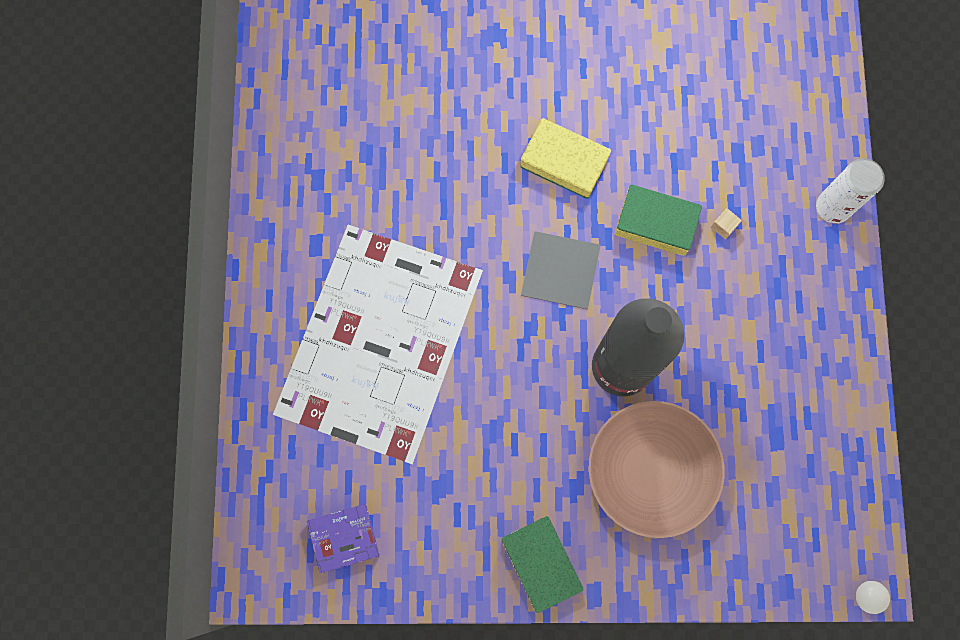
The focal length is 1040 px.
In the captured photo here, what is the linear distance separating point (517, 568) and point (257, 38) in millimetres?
880

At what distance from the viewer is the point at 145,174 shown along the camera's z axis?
250.6 centimetres

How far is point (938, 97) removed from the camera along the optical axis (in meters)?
2.54

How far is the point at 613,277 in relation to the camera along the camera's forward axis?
1.51 meters

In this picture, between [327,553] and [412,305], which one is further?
[412,305]

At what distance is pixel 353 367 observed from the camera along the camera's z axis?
147.9cm

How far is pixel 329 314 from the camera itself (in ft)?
4.91

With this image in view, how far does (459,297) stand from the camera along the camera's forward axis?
1.50 meters

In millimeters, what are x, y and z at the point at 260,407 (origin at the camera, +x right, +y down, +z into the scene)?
(-311, 124, 1467)

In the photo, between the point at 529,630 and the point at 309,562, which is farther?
the point at 529,630

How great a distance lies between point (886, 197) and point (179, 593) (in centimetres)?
191.3

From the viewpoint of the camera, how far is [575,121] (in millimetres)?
1557

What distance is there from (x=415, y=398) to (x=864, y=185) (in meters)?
0.68

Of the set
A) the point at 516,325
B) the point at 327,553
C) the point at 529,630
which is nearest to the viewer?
the point at 327,553

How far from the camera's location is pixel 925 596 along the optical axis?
2.29 m

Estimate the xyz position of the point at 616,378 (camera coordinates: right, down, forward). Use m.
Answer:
(0.178, 0.076, 1.356)

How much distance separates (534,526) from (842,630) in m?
1.21

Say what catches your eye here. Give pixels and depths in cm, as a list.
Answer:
- tile (560,270): 150.6 cm
- sponge (542,564): 139.2 cm
